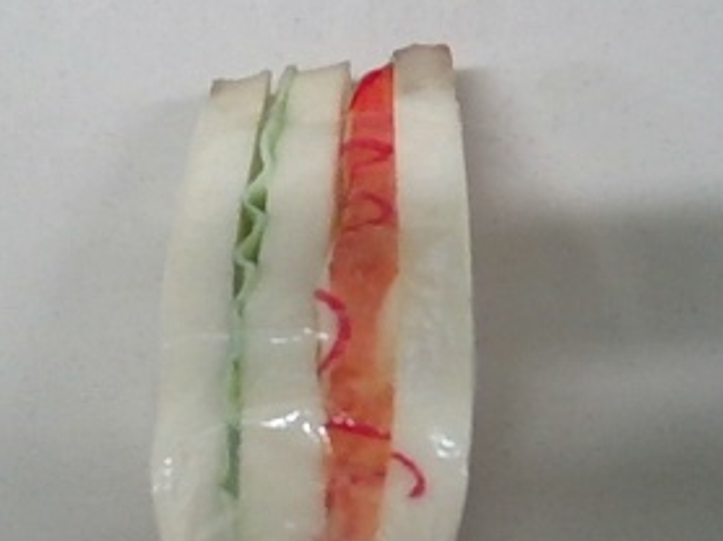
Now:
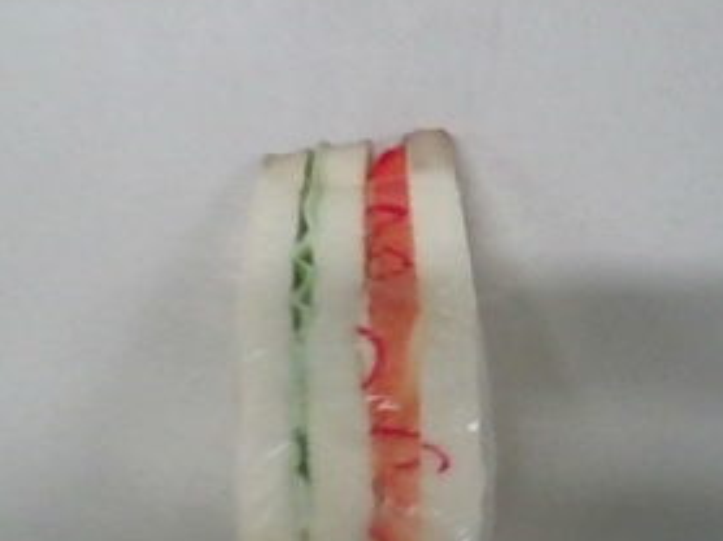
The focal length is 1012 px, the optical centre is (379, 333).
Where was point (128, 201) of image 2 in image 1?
[90, 137]
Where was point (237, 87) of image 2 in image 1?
out of view
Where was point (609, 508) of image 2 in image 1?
[669, 461]
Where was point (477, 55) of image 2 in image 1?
out of view
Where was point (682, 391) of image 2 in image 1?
out of view
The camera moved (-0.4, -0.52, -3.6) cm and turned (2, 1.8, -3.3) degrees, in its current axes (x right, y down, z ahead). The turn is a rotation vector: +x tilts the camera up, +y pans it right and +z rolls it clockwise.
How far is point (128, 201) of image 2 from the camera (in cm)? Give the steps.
Match in image 1: (90, 137)
Lens distortion: small
Without the rotation = (90, 137) rotated by (-2, -1.8, 3.3) degrees = (68, 155)
Parallax in x = 68 − 128 = -60 px
Pixels from centre = 68 − 379 = -311 px
Depth = (focal length × move right − pixels from centre × move ahead) ÷ parallax = (1012 × (-0.4) − (-311) × (-3.6)) ÷ (-60) = (-404.8 − 1119.6) ÷ (-60) = -1524.4 ÷ (-60) = 25.4 cm
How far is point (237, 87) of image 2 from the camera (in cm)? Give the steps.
Match in image 1: out of view, so can't triangulate
Estimated depth ≈ 24.6 cm
